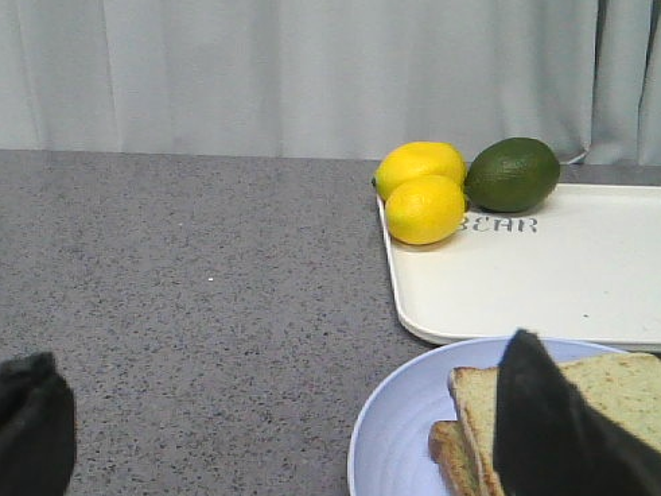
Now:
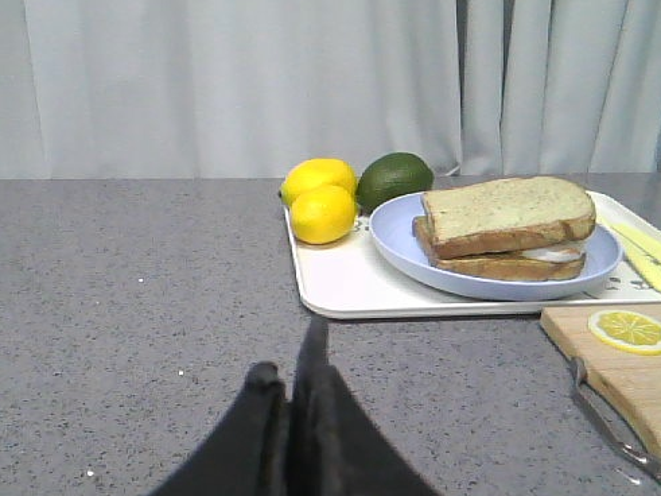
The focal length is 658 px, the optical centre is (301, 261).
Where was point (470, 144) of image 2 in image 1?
[600, 128]
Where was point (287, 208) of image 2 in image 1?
[382, 199]
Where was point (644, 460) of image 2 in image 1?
out of view
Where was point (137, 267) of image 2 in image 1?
[208, 263]
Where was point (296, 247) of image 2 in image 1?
[392, 248]
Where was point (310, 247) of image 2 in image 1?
[408, 248]
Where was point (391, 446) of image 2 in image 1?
on the gripper
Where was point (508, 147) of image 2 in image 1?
[646, 134]
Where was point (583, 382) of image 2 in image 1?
out of view
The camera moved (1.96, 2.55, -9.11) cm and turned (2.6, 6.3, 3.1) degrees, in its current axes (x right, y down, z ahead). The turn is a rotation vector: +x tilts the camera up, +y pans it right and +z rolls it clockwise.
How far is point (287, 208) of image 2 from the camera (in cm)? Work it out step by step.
Match in image 1: (382, 199)
Lens distortion: small
With the camera's turn undone = (382, 199) rotated by (-2.6, -6.3, -3.1) degrees = (306, 227)
Disparity in x = 306 - 287 = 19 px
Pixels from centre = 306 - 301 = 5 px
Depth = (focal length * move right - pixels from centre * move ahead) / disparity = (658 * 1.96 - 5 * (-9.11)) / 19 = (1289.68 - (-45.55)) / 19 = 1335.23 / 19 = 70.3 cm
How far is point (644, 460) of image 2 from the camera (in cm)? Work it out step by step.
Match in image 1: out of view, so can't triangulate
Estimated depth: about 38.8 cm
